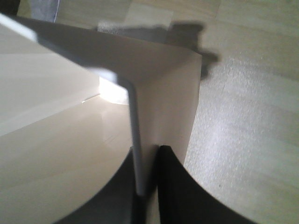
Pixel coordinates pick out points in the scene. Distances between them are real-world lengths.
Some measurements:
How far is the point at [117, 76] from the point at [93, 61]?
1.2 centimetres

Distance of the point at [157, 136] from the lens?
10.6 centimetres

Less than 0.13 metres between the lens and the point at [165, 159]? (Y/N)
Y

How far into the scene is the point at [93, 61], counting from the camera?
7.9 centimetres

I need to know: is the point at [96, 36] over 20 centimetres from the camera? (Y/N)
N

